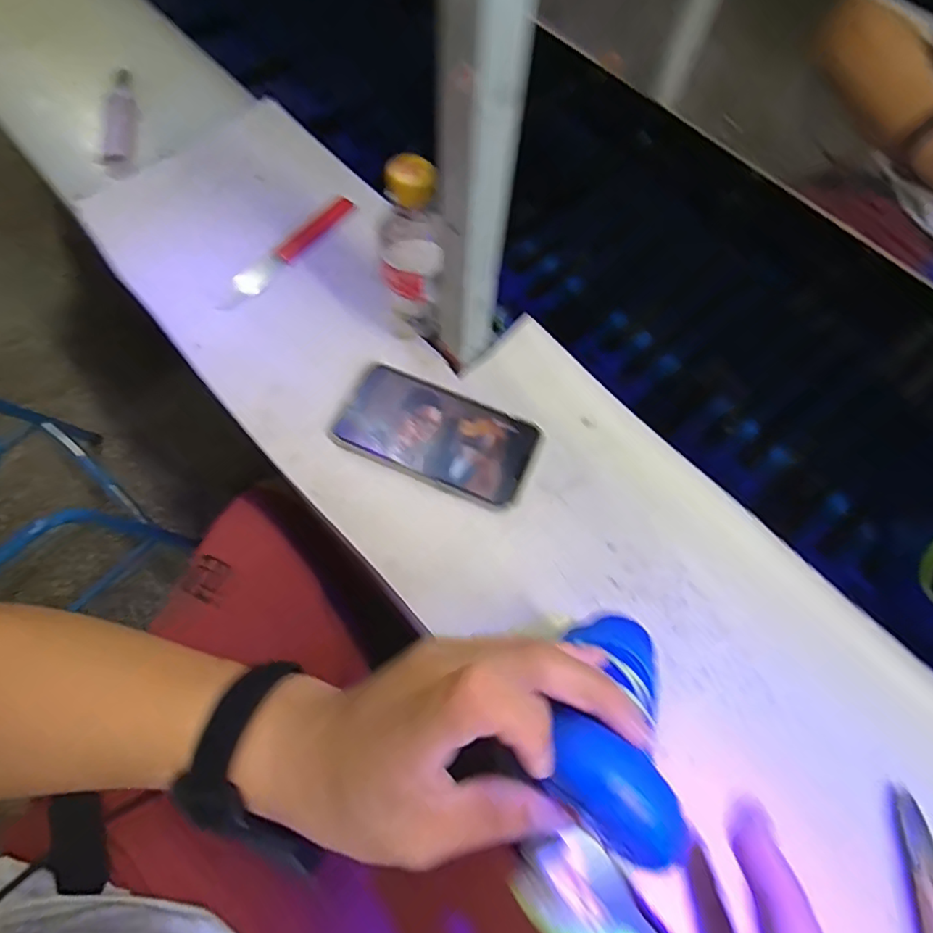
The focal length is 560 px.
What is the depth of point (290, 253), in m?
0.540
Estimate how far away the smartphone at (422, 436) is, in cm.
46.2
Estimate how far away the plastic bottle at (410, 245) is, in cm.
43.5
